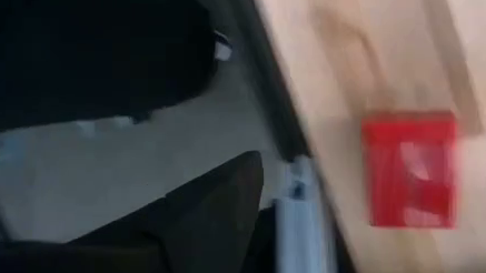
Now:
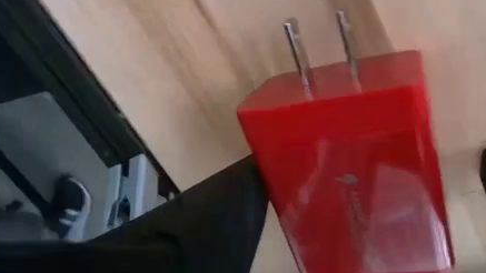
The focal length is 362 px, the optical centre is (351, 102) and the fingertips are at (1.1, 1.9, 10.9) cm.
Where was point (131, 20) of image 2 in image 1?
[332, 80]
